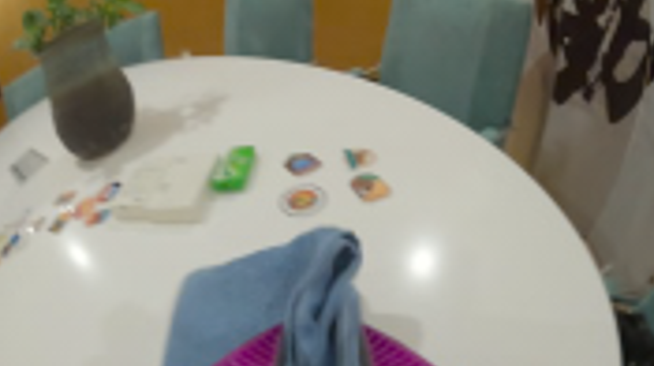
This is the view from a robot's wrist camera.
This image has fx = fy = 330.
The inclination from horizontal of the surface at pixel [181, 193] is 1 deg.
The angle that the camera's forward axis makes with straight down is 52 deg.
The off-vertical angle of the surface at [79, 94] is 14 deg.
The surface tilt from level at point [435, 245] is 0 deg.
